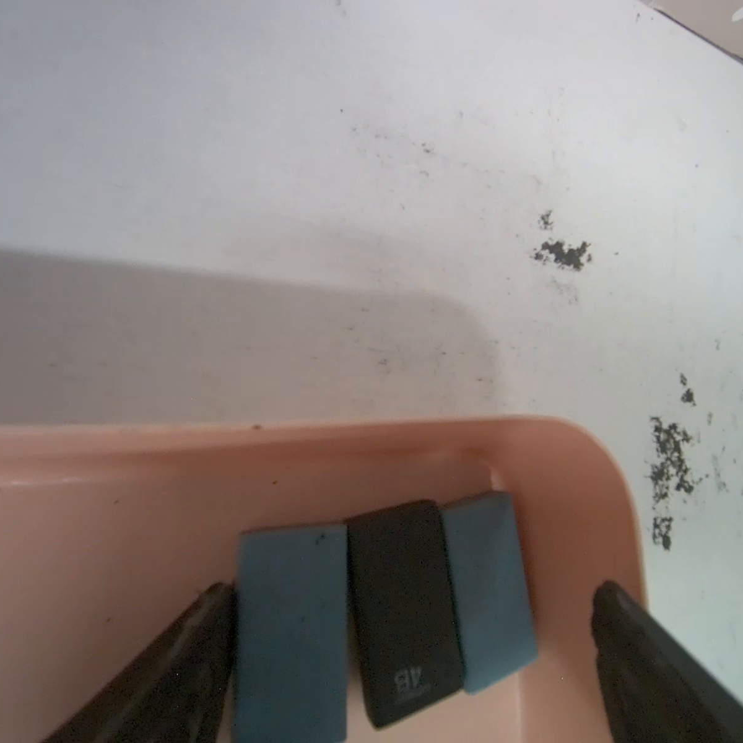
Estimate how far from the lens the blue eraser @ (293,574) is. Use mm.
94 mm.
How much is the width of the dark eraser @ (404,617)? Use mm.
26 mm.
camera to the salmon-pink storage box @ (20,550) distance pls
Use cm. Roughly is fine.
8 cm.
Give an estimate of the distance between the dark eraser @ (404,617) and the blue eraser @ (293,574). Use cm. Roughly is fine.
3 cm.
